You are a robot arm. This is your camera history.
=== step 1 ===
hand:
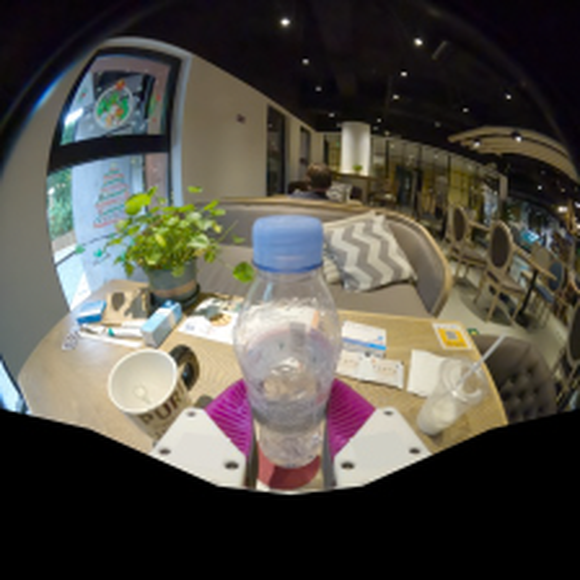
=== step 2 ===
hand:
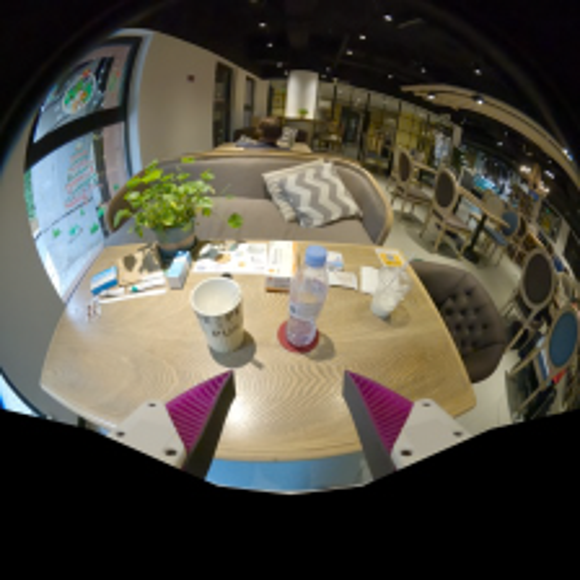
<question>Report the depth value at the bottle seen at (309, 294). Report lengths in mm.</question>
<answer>342 millimetres</answer>
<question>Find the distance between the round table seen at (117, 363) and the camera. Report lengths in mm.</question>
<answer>364 millimetres</answer>
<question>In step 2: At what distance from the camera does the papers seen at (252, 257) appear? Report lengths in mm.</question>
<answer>662 millimetres</answer>
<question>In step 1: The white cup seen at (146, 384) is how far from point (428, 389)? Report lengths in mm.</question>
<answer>440 millimetres</answer>
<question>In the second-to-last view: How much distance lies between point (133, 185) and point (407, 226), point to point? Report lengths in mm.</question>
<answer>1867 millimetres</answer>
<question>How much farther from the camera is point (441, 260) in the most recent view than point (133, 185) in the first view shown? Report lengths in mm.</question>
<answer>977 millimetres</answer>
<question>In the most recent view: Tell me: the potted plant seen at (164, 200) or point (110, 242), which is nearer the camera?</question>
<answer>the potted plant seen at (164, 200)</answer>
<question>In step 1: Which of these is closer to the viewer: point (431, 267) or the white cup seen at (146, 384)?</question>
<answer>the white cup seen at (146, 384)</answer>
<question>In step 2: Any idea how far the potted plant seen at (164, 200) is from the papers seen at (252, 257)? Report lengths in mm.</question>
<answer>311 millimetres</answer>
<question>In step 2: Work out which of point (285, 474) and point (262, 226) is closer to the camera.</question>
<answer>point (285, 474)</answer>
